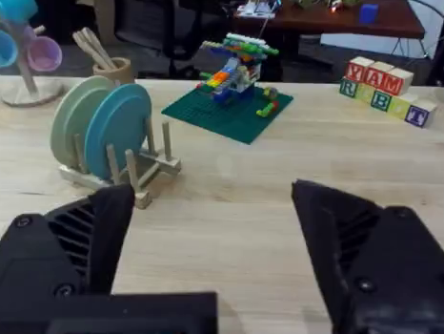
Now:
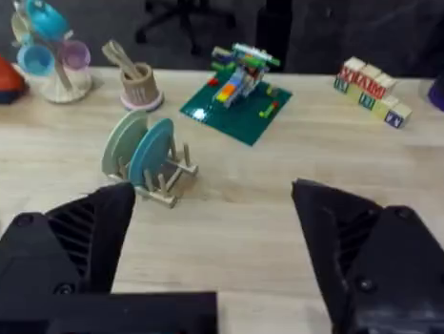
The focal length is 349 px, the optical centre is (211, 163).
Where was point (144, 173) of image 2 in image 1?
[107, 153]
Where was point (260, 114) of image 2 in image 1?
[258, 112]
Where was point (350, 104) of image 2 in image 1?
[361, 107]
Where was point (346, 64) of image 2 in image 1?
[352, 61]
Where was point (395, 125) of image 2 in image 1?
[419, 123]
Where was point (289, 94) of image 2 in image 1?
[290, 98]
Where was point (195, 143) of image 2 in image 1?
[180, 140]
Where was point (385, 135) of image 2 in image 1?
[408, 133]
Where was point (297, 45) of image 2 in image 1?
hidden
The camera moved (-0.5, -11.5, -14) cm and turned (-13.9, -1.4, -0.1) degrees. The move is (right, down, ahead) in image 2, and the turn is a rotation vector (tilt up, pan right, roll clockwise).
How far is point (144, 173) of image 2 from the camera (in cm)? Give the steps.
Same point in image 1: (107, 153)
Lens distortion: small
Corrected for the turn = (107, 153) rotated by (13.9, 1.4, 0.1) degrees = (113, 66)
Parallax in y = 66 − 173 = -107 px
Pixels from centre = 66 − 163 = -97 px
Depth = (focal length × move down − pixels from centre × move ahead) / parallax = (349 × (-11.5) − (-97) × (-14)) / (-107) = (-4013.5 − 1358) / (-107) = -5371.5 / (-107) = 50.2 cm
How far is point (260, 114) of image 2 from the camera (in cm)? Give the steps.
Same point in image 1: (258, 112)
Lens distortion: small
Corrected for the turn = (258, 112) rotated by (13.9, 1.4, 0.1) degrees = (270, 20)
Parallax in y = 20 − 114 = -94 px
Pixels from centre = 20 − 163 = -143 px
Depth = (focal length × move down − pixels from centre × move ahead) / parallax = (349 × (-11.5) − (-143) × (-14)) / (-94) = (-4013.5 − 2002) / (-94) = -6015.5 / (-94) = 64.0 cm
